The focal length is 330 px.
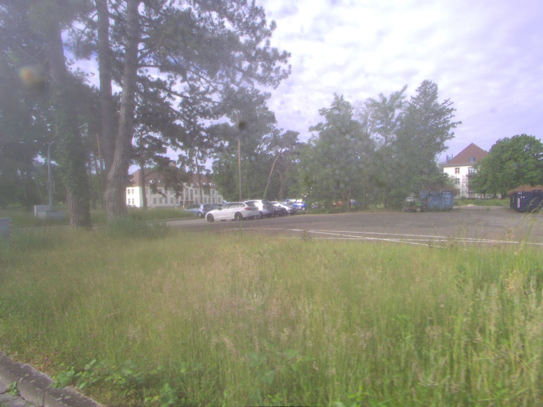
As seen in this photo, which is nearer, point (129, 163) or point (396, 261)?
point (396, 261)

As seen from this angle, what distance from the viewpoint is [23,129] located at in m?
33.9

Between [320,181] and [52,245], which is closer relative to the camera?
[52,245]

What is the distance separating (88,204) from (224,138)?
7312 millimetres

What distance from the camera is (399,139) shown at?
2691 centimetres

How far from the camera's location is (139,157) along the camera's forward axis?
45.1 m

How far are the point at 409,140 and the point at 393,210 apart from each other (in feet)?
19.5

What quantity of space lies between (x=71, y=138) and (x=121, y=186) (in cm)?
238

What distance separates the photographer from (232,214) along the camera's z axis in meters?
25.6

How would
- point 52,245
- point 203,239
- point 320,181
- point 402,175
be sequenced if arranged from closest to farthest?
point 203,239 → point 52,245 → point 402,175 → point 320,181

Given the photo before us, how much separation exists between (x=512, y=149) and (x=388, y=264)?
75062 mm

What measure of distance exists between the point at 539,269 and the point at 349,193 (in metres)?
29.0

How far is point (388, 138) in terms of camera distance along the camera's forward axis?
95.4ft

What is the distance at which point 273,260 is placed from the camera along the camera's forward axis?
632cm

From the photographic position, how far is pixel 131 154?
1353 cm

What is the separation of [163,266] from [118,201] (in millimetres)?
7886

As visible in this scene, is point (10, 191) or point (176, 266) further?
point (10, 191)

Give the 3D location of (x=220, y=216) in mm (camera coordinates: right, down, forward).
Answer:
(-3973, 970, 26249)

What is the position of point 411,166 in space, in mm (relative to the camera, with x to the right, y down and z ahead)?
(12106, -3100, 28367)

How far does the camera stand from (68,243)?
367 inches

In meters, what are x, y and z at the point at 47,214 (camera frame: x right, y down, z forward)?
(-17.84, 0.85, 27.07)

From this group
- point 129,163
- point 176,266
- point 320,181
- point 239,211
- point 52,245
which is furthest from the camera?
point 320,181

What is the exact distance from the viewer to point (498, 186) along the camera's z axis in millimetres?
65949
